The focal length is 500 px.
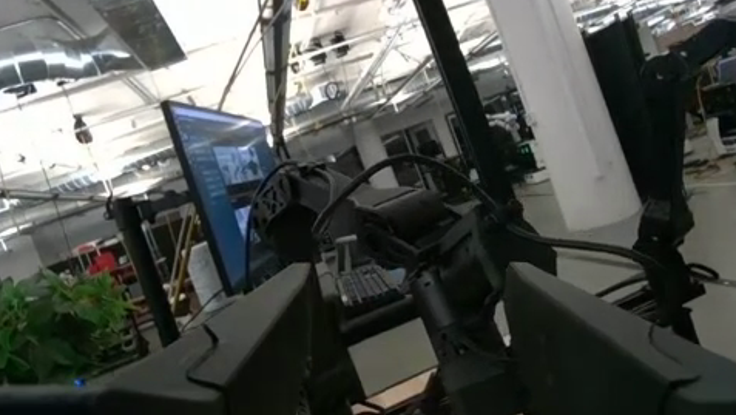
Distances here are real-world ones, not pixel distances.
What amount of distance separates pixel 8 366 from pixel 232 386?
23.30 inches

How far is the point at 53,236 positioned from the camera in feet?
15.800

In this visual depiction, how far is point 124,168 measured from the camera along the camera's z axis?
16.499 feet

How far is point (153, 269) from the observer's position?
48.44 inches

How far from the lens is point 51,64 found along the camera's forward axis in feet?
11.597

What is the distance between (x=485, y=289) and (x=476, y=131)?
43.9cm

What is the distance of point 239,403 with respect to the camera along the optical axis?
63mm

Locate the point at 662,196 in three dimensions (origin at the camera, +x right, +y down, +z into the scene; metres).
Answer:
(0.477, -0.018, 0.807)

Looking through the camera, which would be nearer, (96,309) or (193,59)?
(96,309)

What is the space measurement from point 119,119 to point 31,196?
109.8 cm

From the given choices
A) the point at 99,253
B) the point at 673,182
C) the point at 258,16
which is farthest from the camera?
the point at 99,253

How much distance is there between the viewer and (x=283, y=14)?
308.0 centimetres

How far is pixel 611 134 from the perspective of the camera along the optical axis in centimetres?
436.3

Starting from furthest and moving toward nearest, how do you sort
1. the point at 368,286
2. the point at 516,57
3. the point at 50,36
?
1. the point at 516,57
2. the point at 50,36
3. the point at 368,286

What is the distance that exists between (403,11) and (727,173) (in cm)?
355.4

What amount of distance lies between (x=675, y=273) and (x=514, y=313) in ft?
2.899

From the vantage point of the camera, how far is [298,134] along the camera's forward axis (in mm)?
5625

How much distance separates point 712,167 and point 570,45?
87.51 inches

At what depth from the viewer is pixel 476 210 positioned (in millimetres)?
381

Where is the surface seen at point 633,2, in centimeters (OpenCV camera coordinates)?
(284.6, -220.1, 527.7)

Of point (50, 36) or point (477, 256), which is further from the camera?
point (50, 36)

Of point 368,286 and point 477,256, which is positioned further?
point 368,286

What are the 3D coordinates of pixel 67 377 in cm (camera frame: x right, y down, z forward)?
(-33.6, 18.9, 55.7)
